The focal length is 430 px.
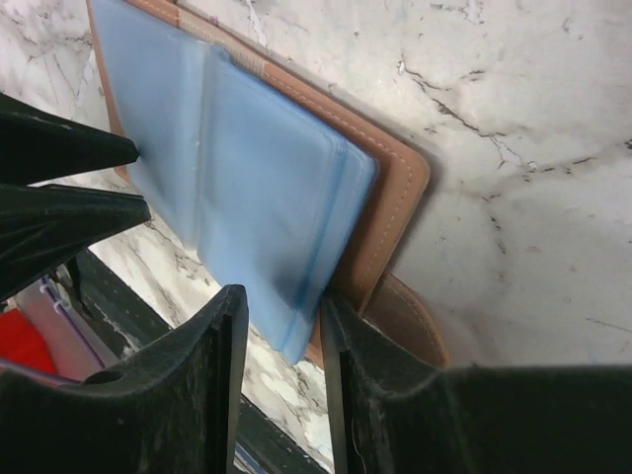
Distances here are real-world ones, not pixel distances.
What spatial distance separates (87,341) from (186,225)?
36.1 cm

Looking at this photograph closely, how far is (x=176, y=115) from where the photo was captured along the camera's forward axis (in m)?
0.165

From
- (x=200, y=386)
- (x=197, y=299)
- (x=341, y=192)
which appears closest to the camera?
(x=200, y=386)

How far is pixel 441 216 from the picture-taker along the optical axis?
11.3cm

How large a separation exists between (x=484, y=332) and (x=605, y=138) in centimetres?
5.8

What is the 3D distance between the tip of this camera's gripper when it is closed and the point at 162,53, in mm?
99

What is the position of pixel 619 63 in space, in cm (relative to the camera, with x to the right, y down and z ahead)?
(5.4, -3.1, 7.7)

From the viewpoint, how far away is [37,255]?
173mm

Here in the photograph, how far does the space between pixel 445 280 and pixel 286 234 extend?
5.3 cm

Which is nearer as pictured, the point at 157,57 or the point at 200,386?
the point at 200,386

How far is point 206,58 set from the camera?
142 millimetres

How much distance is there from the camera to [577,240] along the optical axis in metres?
0.094

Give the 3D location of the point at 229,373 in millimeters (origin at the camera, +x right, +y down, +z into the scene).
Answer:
(-20, 32, 98)

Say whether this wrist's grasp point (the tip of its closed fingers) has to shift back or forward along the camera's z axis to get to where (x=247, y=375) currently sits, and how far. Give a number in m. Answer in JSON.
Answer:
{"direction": "forward", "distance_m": 0.084}

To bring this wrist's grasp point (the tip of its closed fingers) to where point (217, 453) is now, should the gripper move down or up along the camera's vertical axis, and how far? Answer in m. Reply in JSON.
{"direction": "down", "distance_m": 0.024}

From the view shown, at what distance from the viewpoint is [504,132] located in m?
0.095

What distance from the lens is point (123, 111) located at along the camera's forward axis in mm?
195

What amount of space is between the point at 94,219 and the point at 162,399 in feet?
0.454

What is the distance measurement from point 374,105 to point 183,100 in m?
0.081

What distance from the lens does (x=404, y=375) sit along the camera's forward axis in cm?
7.3

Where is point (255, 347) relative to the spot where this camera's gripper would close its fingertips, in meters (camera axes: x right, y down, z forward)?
(-0.019, 0.035, 0.063)

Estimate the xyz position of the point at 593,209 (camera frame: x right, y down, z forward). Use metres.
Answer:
(0.057, -0.006, 0.089)

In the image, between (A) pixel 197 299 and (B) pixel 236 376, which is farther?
(A) pixel 197 299

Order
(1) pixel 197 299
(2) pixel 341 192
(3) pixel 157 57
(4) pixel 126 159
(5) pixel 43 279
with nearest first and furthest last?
(2) pixel 341 192 → (3) pixel 157 57 → (4) pixel 126 159 → (1) pixel 197 299 → (5) pixel 43 279

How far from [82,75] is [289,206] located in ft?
0.518

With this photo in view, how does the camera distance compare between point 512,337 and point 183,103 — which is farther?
point 183,103

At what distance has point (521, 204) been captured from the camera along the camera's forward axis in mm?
98
